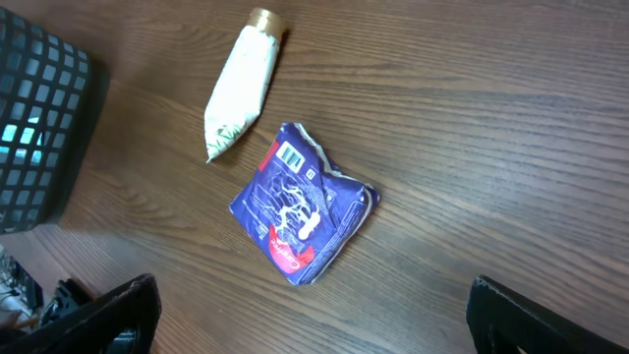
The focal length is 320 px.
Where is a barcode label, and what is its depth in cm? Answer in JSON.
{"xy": [287, 155], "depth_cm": 33.4}
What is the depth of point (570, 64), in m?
0.29
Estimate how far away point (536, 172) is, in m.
0.29
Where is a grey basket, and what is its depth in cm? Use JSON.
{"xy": [39, 129], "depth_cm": 51.5}
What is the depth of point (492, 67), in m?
0.31
